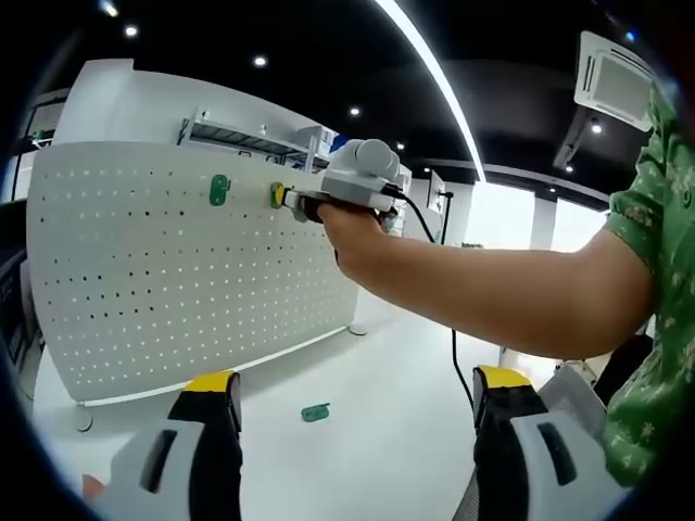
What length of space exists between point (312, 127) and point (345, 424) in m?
3.228

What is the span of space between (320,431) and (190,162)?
41.8 cm

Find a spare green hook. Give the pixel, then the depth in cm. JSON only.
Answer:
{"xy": [315, 410], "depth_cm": 30.2}

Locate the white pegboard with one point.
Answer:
(141,283)

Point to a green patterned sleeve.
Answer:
(657,216)

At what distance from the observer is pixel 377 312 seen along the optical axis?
784 millimetres

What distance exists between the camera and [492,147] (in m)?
3.365

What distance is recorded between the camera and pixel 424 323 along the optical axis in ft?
2.398

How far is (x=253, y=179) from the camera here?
31.1 centimetres

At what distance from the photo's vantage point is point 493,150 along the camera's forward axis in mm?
3469

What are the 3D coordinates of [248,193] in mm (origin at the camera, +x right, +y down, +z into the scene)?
(-160, -110, 312)

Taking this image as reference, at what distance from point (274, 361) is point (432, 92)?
337.3 cm

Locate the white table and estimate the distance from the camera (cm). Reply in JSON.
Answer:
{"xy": [402, 434], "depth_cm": 28.0}

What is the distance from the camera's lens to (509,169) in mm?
3821

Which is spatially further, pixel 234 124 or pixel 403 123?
pixel 403 123

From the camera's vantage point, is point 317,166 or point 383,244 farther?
point 317,166

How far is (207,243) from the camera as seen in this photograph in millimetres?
280

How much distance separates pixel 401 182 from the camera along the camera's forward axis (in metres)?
4.754

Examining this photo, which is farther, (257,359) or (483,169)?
(483,169)

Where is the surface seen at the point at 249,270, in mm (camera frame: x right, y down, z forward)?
(-171, 8, 349)

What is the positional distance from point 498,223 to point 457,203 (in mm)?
1165
